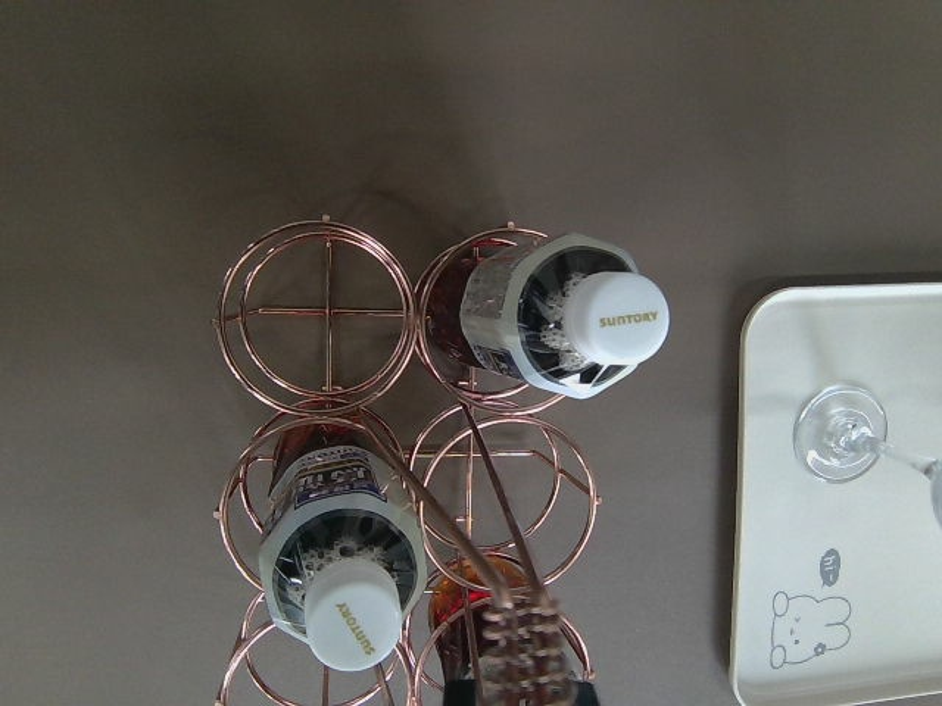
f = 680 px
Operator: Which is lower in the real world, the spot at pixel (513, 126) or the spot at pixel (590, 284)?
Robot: The spot at pixel (513, 126)
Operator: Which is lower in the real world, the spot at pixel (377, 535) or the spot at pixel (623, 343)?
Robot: The spot at pixel (377, 535)
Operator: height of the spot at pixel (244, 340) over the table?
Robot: 0.000 metres
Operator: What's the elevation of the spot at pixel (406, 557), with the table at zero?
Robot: 0.180 metres
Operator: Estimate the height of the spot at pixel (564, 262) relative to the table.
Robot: 0.188 metres
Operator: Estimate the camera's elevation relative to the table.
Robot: 0.422 metres
